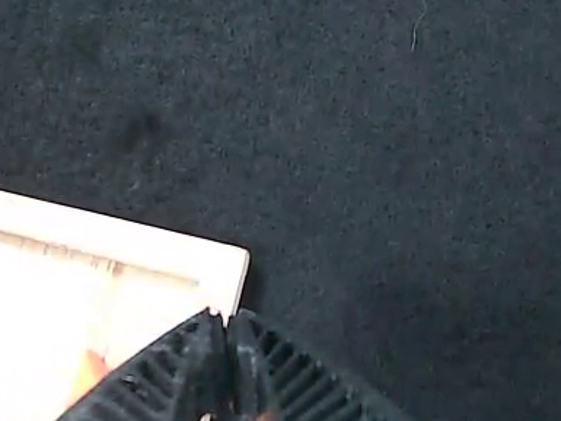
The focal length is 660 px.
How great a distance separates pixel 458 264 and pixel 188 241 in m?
0.070

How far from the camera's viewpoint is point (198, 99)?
0.604 ft

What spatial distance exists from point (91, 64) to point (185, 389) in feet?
0.365

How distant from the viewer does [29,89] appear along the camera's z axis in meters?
0.186

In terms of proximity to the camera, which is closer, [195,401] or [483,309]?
[195,401]

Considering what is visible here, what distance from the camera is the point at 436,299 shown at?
0.170 m

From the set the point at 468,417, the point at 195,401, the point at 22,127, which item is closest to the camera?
the point at 195,401

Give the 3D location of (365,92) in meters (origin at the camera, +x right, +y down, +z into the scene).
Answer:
(0.023, -0.032, 0.183)

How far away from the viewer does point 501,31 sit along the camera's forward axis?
0.612 feet

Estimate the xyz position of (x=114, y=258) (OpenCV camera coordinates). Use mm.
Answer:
(-43, 12, 171)

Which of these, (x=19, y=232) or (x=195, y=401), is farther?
(x=19, y=232)

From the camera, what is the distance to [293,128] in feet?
0.595

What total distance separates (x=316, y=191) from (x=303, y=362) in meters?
0.069

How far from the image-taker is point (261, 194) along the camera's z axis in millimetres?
177

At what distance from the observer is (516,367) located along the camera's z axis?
0.165 meters

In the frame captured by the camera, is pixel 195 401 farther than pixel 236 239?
No

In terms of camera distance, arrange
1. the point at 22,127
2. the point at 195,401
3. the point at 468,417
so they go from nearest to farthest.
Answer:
the point at 195,401, the point at 468,417, the point at 22,127

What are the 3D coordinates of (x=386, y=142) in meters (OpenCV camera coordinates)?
(0.029, -0.018, 0.180)

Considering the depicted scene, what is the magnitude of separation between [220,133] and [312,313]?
5.5cm

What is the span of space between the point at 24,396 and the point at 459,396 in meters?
0.109

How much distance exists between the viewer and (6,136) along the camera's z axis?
183mm

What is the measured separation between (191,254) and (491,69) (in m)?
0.096

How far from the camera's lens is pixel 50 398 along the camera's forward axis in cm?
16.5
